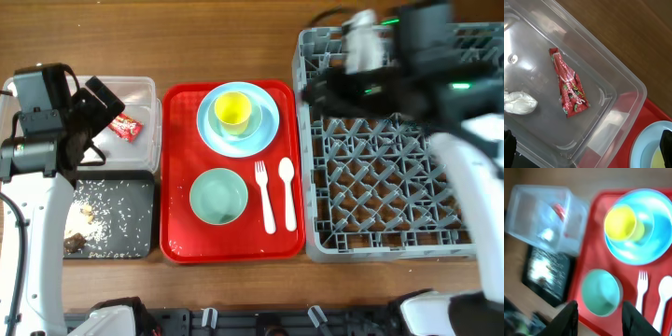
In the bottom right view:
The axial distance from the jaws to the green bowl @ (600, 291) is 28.2 cm.
